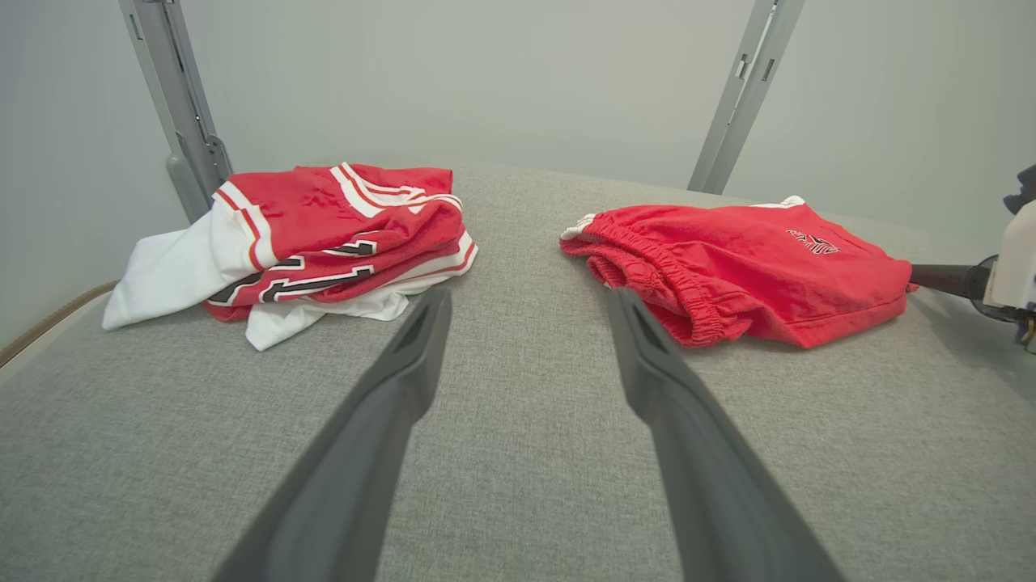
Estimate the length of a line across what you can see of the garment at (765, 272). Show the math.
True size ~ 22.6 cm
Endpoints: (592, 272), (910, 272)
Size in pixels = 910 - 592 = 318 px
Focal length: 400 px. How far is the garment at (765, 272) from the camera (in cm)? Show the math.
Depth = focal length * true size / size in pixels = 400 * 22.6 / 318 = 28.4 cm
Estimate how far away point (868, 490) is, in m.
0.20
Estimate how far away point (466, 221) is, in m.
0.35
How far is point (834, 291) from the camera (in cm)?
25.2
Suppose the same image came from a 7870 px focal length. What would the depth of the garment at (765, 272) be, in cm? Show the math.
Depth = focal length * true size / size in pixels = 7870 * 22.6 / 318 = 559.3 cm
